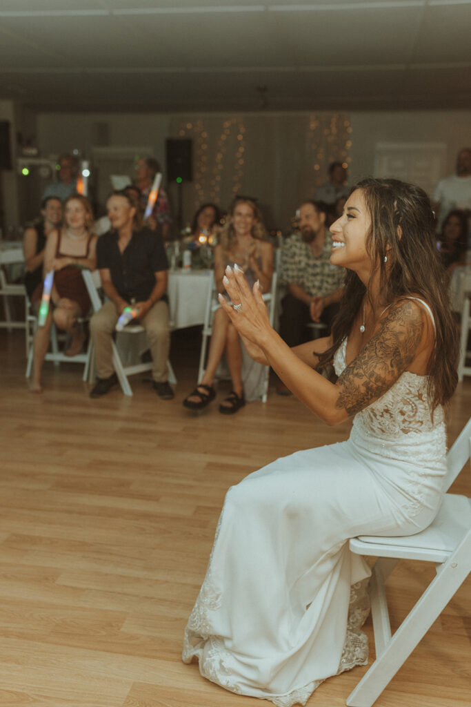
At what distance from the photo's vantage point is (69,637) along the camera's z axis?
5.99 feet

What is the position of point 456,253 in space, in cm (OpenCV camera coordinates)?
(208, -93, 622)

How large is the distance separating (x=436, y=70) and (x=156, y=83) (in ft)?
10.1

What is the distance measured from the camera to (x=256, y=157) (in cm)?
1075

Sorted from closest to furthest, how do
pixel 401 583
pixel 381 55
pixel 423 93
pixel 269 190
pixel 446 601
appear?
pixel 446 601, pixel 401 583, pixel 381 55, pixel 423 93, pixel 269 190

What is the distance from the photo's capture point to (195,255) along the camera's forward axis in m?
4.98

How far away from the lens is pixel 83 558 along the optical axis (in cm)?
226

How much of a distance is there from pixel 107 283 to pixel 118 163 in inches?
287

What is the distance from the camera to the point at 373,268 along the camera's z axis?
1642 millimetres

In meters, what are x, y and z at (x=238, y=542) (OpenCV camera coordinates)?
(0.01, 0.45, 1.57)

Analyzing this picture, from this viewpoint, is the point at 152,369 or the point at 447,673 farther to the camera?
the point at 152,369

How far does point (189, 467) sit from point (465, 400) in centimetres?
213

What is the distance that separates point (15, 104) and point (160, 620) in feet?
31.9

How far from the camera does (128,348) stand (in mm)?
4691

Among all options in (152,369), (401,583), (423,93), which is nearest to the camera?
(401,583)

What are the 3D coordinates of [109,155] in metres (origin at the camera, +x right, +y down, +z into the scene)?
(-2.10, -3.30, 11.05)

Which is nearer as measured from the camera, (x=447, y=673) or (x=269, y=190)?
(x=447, y=673)

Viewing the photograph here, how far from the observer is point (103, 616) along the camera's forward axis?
76.0 inches

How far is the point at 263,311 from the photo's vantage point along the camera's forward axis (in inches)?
59.6

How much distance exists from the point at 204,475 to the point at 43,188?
30.4 feet

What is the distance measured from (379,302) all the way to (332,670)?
36.8 inches

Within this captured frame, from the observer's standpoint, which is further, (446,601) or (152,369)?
(152,369)

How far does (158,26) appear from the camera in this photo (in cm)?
507
